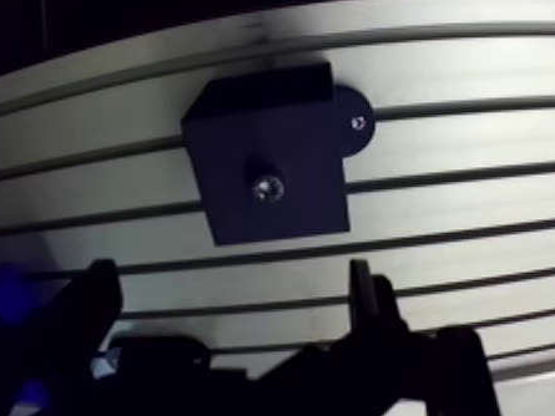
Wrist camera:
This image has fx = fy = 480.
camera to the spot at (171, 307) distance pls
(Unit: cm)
38.5
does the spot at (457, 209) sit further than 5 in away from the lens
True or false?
true
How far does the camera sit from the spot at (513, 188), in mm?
308
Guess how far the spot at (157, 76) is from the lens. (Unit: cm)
28.4
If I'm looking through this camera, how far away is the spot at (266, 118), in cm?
22.1
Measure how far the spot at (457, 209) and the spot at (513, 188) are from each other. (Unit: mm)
44
